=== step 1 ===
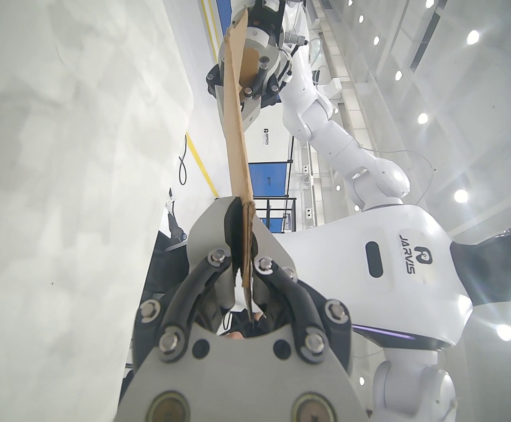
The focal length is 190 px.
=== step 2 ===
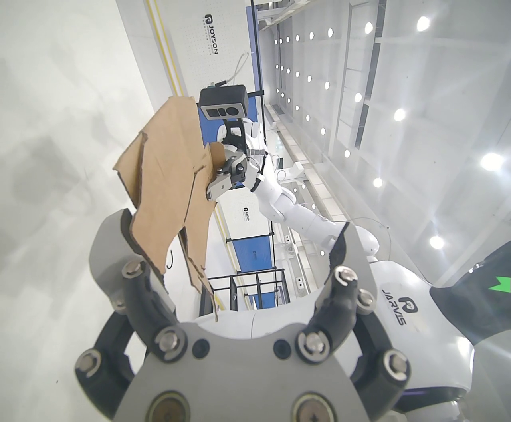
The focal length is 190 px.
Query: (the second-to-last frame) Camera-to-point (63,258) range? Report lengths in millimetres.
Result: ~212 mm.
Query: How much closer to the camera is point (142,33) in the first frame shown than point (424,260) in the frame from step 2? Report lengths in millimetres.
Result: 3217 mm.
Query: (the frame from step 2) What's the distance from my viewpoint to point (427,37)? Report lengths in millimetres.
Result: ~2676 mm.
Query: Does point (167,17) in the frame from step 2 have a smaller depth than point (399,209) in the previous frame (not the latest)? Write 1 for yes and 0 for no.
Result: 0
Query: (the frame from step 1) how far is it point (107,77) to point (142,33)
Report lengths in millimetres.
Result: ~155 mm.
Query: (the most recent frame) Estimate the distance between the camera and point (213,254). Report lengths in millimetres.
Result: ~3388 mm.
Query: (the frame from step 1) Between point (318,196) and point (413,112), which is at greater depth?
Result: Point (318,196).
